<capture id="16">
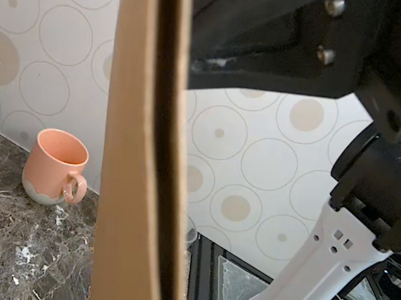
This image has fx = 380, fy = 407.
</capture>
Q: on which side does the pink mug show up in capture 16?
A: left
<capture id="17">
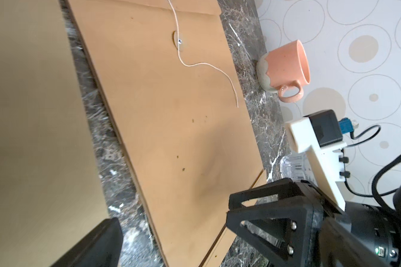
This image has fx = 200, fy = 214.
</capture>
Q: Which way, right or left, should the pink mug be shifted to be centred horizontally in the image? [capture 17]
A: left
